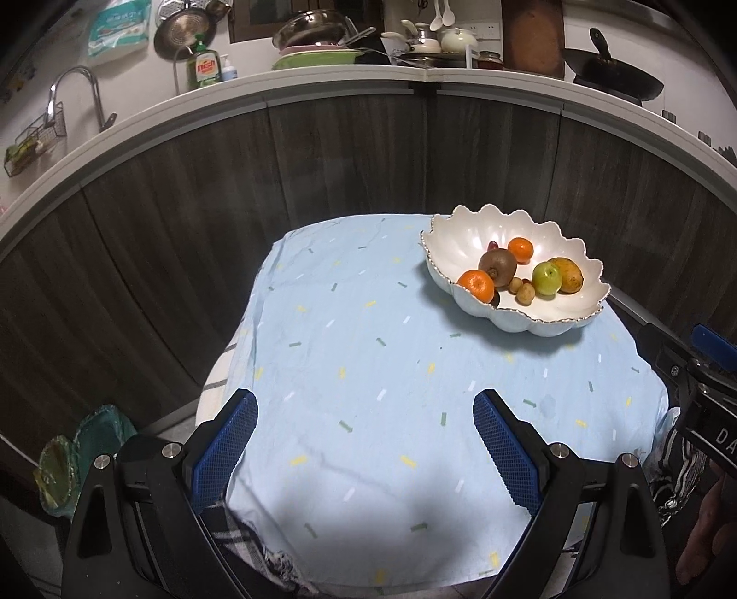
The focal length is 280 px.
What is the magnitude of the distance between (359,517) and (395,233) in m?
0.459

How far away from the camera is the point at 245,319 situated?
371 mm

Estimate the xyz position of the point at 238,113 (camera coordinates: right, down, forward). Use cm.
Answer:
(-24.3, -38.1, 40.1)

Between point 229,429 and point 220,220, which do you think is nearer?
point 229,429

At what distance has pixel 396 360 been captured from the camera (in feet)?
1.031

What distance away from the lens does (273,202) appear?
56.4 cm

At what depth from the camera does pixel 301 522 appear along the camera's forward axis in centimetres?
18.8

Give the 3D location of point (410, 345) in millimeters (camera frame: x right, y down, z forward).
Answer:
(52, 38, 328)

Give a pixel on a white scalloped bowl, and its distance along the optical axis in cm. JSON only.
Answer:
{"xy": [442, 239], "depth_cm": 42.1}

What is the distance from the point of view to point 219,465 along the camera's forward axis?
0.073 meters

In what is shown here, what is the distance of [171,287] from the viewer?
1.685 ft

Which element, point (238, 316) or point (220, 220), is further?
point (238, 316)

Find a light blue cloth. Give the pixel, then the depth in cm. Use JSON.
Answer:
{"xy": [369, 368], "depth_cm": 30.7}

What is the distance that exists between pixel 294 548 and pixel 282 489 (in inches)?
2.25

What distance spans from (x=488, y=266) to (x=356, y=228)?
28.0 cm

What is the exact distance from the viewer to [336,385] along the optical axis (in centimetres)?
29.3

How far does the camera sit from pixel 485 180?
618 millimetres

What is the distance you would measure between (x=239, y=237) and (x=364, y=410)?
1.569ft

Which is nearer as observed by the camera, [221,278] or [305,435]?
[305,435]

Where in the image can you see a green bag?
(78, 451)
